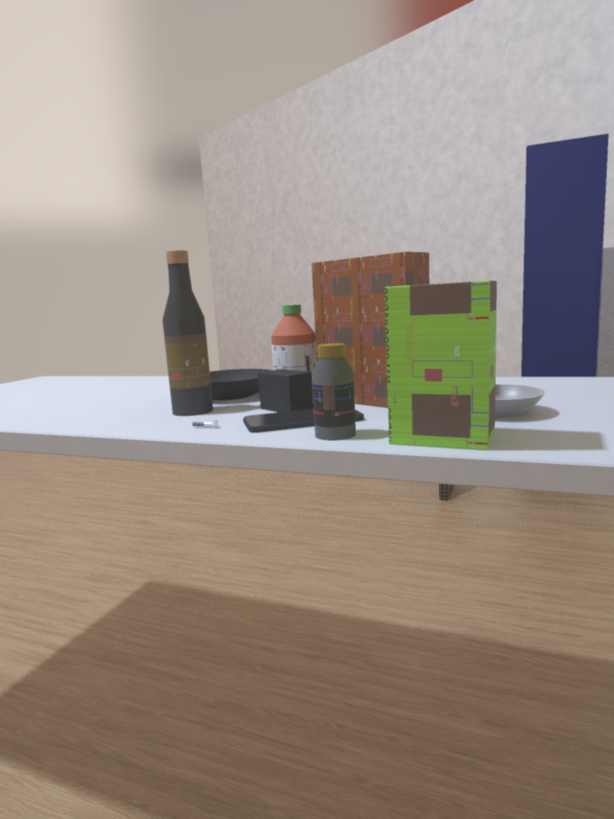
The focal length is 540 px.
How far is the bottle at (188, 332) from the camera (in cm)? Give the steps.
Physical size ≈ 5.9 cm
Edges: (163, 335), (206, 330)
Apparent size = √((206 - 163)² + (335 - 330)²) = 43 px
Depth = focal length · physical size / apparent size = 540 · 5.9 / 43 = 74.1 cm
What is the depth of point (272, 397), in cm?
77.5
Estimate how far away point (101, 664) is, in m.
1.348
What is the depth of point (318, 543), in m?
1.942
